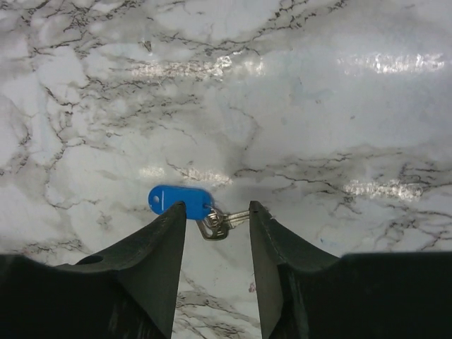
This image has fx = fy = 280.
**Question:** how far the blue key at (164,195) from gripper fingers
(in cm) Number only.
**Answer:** 6.5

